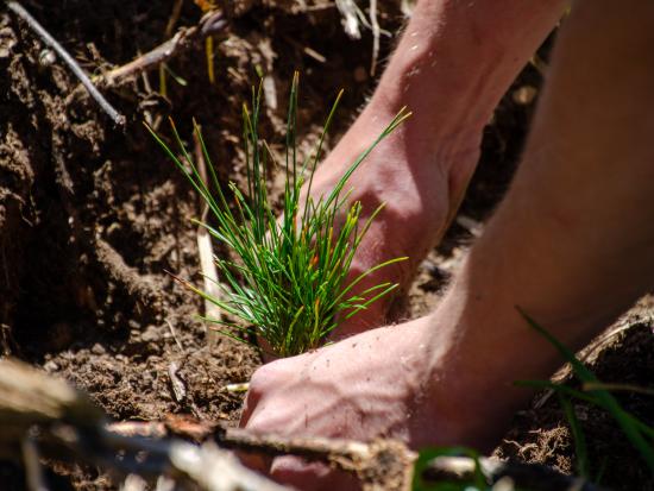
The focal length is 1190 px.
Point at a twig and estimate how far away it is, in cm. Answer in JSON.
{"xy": [334, 452], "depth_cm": 50.6}
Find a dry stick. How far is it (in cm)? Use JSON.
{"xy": [169, 48], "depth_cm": 76.6}
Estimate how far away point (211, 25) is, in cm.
77.1
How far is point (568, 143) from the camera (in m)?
0.50
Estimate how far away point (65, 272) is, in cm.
74.6
